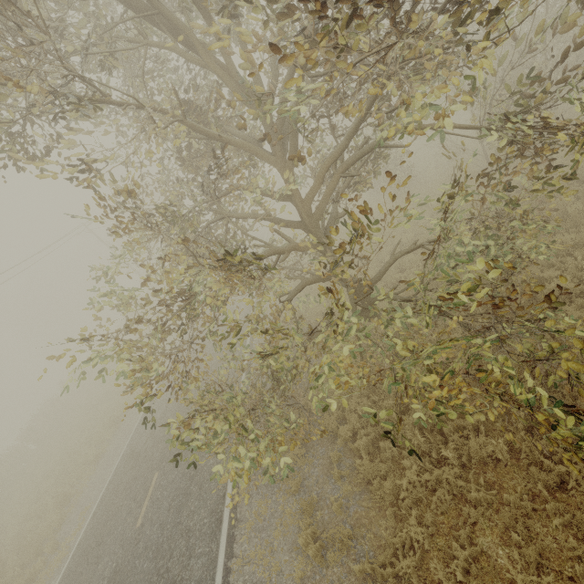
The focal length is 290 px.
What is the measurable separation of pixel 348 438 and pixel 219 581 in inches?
166

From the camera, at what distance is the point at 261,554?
21.6 feet

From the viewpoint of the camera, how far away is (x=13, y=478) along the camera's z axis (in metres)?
20.2

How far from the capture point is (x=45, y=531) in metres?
12.1

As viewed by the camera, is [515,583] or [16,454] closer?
[515,583]

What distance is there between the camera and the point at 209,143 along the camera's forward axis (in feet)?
23.5

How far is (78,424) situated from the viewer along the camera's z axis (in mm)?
21203

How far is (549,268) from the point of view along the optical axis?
26.4 ft

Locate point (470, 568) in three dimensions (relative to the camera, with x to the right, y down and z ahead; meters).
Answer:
(2.87, 4.45, 4.69)

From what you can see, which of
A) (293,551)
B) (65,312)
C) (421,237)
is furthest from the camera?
(65,312)

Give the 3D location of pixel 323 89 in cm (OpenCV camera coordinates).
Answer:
(31, -197, 285)

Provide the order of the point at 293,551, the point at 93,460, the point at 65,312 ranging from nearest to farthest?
the point at 293,551
the point at 93,460
the point at 65,312

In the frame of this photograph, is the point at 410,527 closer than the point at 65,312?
Yes

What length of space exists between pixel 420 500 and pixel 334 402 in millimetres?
3555

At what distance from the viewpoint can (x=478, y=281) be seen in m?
3.32

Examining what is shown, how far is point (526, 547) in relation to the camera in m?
4.34

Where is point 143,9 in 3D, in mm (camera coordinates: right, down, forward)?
(-2555, -4866, 5031)

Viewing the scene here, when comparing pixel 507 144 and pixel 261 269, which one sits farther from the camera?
pixel 507 144

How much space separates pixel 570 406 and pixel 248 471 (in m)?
4.00

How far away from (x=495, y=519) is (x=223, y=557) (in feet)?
19.5

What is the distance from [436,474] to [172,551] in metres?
7.24

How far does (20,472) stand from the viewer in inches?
793
